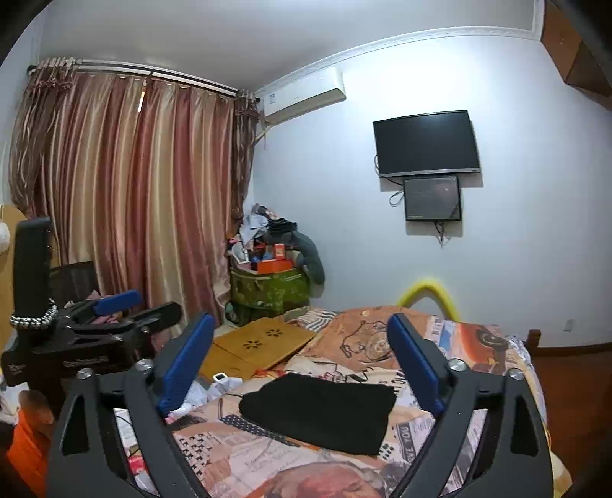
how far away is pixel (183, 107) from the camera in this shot ~165 cm
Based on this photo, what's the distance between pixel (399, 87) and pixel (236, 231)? ~192 cm
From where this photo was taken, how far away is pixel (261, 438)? ~35 cm
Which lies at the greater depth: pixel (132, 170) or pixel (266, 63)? Pixel (266, 63)
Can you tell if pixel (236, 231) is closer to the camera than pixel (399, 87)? No
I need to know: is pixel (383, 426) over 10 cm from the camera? Yes
